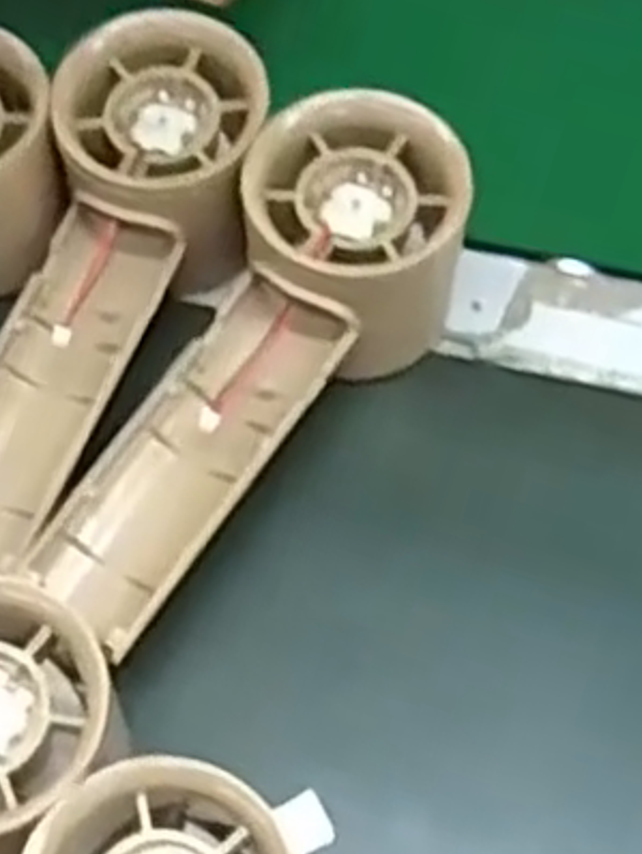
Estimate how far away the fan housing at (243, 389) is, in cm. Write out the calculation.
Opposite edges: (418, 105), (116, 661)
Actual size: about 16.4 cm
Size in the image = sqrt((418 - 116)^2 + (661 - 105)^2) = 633 px
Focal length: about 1400 px
Distance from the camera = focal length * actual size / size in the image = 1400 * 16.4 / 633 = 36.3 cm
